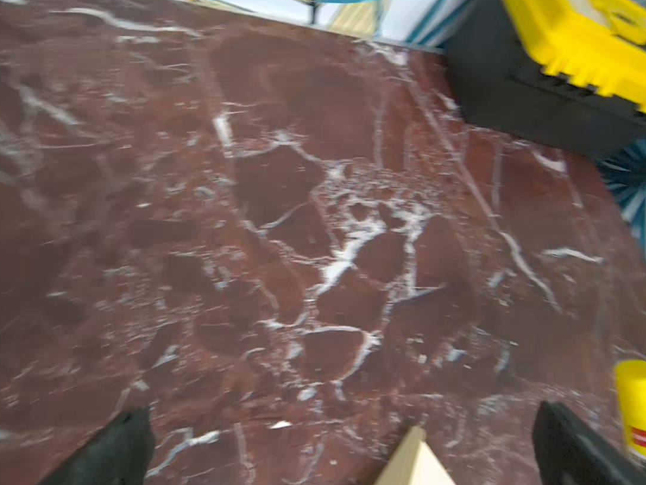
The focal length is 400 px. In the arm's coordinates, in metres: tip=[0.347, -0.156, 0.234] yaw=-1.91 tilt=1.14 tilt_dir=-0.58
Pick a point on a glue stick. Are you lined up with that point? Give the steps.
Glue stick: pixel (643, 404)
Spot straight below the gripper: (181, 468)
Offset right in the image ≈ 0.229 m
Offset up in the image ≈ 0.027 m
Image right, in the arm's axes = (cos(yaw), sin(yaw)) = (cos(-1.91), sin(-1.91)) = (-0.333, -0.943)
Image up, in the arm's axes = (-sin(yaw), cos(yaw)) = (0.943, -0.333)
Move = offset right * image right + offset up * image up = 0.229 * (-0.333, -0.943) + 0.027 * (0.943, -0.333) = (-0.051, -0.225) m
Target = tip + move = (0.347, -0.156) + (-0.051, -0.225) = (0.296, -0.381) m
Length of the move = sqrt((-0.051)^2 + (-0.225)^2) = 0.231 m
Lined up (within 0.02 m)? 0.231 >= 0.02, so no
